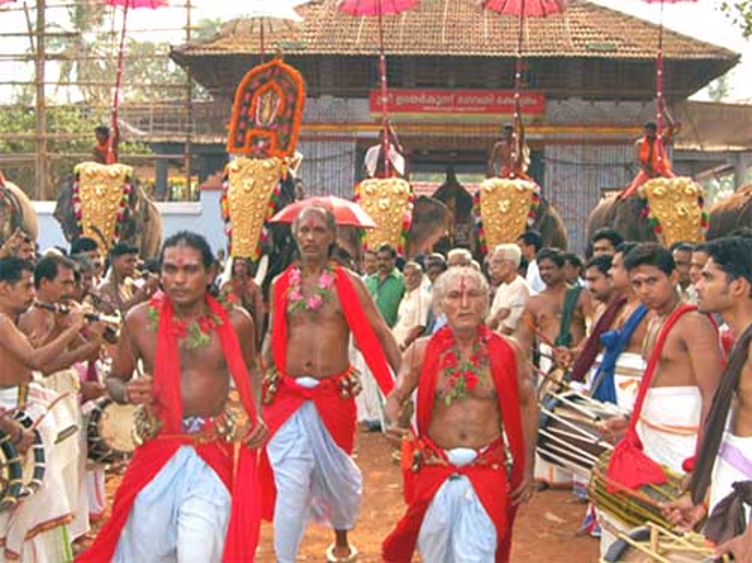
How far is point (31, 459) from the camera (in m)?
4.766
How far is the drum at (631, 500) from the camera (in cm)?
425.8
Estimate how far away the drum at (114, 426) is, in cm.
582.4
